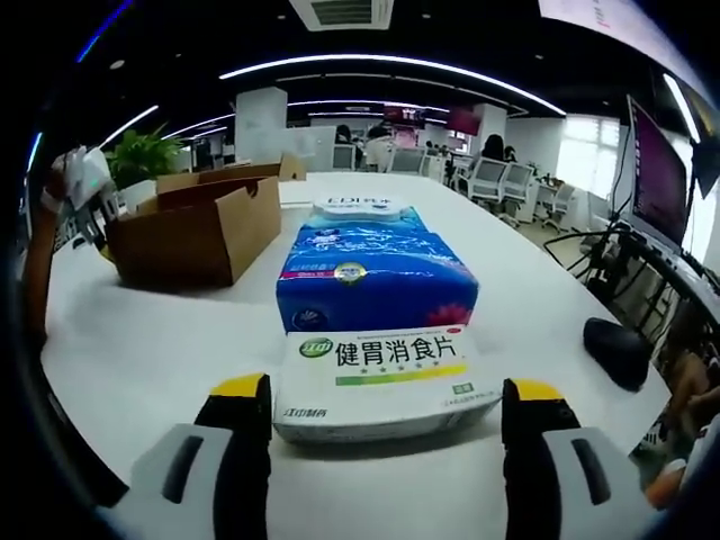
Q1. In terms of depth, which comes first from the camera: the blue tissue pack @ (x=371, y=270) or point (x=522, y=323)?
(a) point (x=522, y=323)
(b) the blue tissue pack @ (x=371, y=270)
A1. (b) the blue tissue pack @ (x=371, y=270)

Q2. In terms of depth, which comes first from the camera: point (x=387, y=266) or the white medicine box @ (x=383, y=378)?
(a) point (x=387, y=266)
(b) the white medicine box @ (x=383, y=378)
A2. (b) the white medicine box @ (x=383, y=378)

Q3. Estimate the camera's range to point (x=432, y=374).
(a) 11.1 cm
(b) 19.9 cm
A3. (a) 11.1 cm

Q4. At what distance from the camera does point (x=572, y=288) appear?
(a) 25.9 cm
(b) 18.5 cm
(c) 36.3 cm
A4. (a) 25.9 cm

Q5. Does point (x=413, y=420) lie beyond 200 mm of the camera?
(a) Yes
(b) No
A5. (b) No

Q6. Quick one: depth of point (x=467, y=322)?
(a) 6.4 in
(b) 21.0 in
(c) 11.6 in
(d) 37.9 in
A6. (a) 6.4 in

